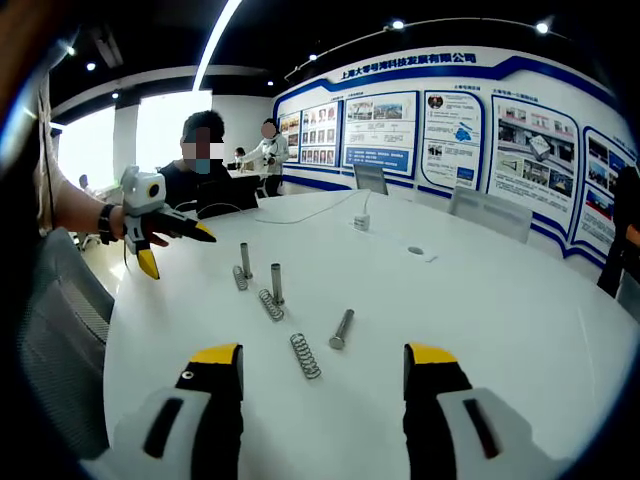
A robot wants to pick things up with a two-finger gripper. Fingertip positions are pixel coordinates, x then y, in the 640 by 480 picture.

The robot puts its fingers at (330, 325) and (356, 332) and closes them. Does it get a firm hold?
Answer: Yes

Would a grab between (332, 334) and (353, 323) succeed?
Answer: No

